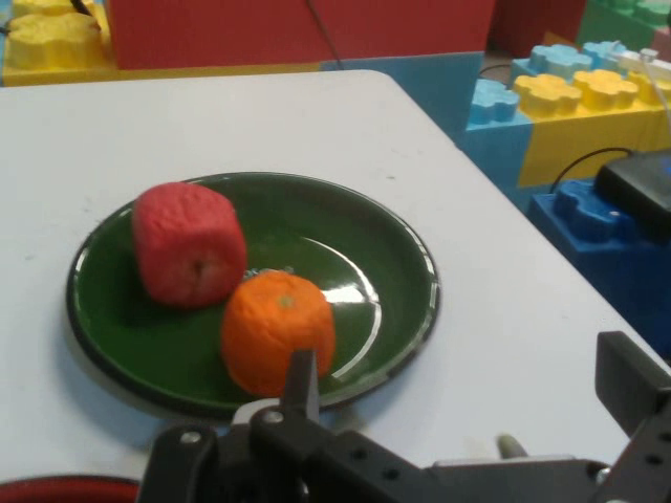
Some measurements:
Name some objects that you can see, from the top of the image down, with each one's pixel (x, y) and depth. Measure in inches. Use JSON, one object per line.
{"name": "red toy block", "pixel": [518, 26], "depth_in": 97.0}
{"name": "red toy block", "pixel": [358, 28], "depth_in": 38.4}
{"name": "red toy block", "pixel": [145, 34], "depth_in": 34.0}
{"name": "yellow toy block", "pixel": [74, 47], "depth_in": 35.1}
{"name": "blue toy block", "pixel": [603, 53], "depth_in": 58.4}
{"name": "blue toy block", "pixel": [560, 60], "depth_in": 56.4}
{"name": "blue toy block", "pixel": [441, 85], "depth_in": 43.1}
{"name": "yellow toy block", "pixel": [600, 109], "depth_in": 51.9}
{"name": "blue toy block", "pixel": [496, 137], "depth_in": 48.2}
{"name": "black electronic device", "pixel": [639, 184], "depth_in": 36.7}
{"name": "red fruit", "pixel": [190, 243], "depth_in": 14.7}
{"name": "blue toy block", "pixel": [604, 243], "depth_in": 37.0}
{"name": "green plate", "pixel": [380, 281], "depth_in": 17.0}
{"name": "orange fruit", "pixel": [273, 314], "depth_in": 13.3}

